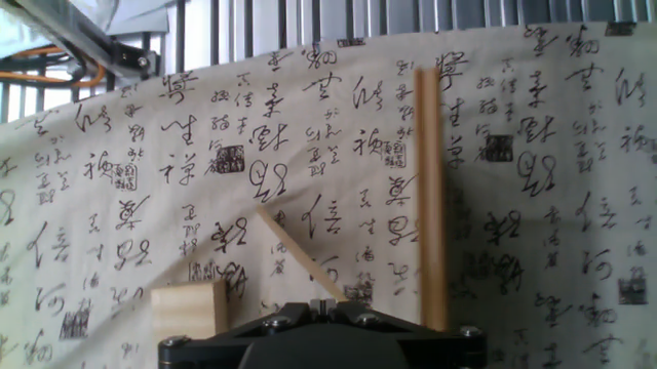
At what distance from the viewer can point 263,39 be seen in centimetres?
44.8

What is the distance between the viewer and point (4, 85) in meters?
0.466

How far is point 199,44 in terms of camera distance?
17.93 inches

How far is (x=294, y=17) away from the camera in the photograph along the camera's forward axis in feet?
1.472

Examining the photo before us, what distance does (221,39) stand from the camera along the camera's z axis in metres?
0.454

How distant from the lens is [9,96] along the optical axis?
1.528 ft
